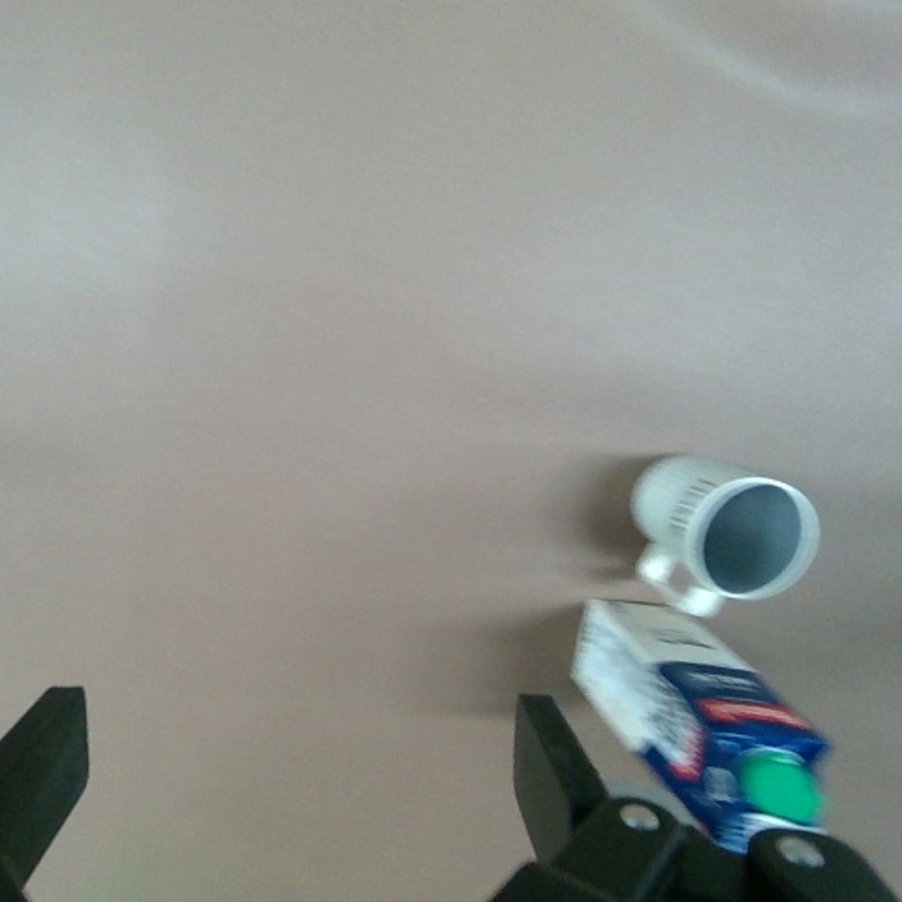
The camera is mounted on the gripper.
Give your best guess for how wide the green cap is. Give it in cm. Reply in plain English.
Answer: It measures about 4.2 cm.
